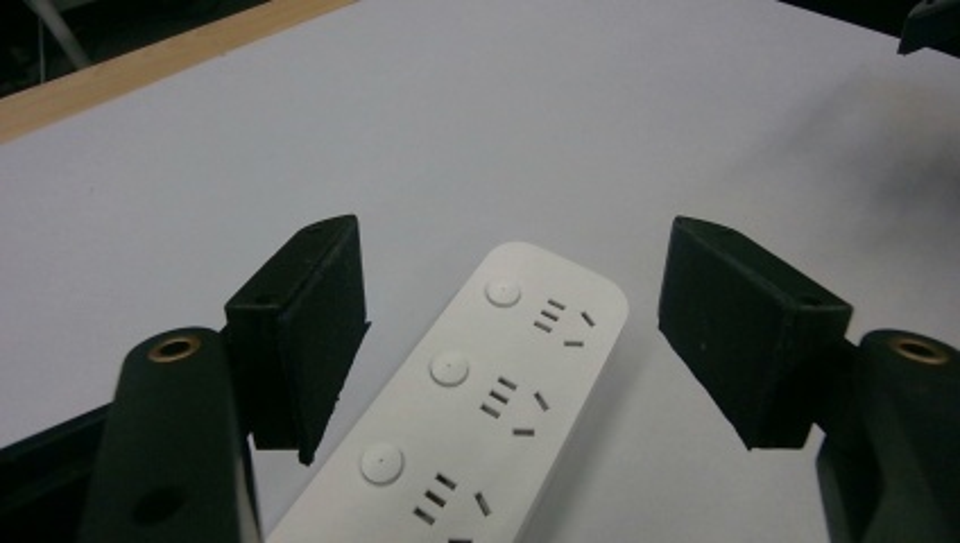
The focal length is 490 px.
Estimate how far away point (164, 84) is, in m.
0.370
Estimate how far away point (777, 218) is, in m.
0.279
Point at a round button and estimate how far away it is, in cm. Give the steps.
Location: (381, 460)
Opposite edges: (381, 444), (381, 485)
Span in pixels = 485 - 444 = 41 px
Physical span ~ 1.3 cm
Depth = focal length * physical span / span in pixels = 490 * 1.3 / 41 = 15.5 cm
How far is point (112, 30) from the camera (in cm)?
153.6
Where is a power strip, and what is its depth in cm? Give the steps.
Location: (435, 473)
Opposite edges: (395, 377), (542, 487)
Span in pixels = sqrt((542 - 395)**2 + (487 - 377)**2) = 184 px
Physical span ~ 6.6 cm
Depth = focal length * physical span / span in pixels = 490 * 6.6 / 184 = 17.6 cm
